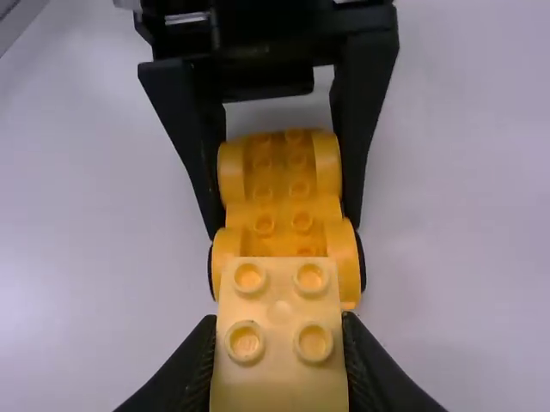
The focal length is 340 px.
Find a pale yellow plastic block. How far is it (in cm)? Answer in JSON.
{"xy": [279, 347], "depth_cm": 8.2}
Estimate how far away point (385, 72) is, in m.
0.12
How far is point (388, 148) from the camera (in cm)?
19.0
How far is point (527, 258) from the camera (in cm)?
15.0
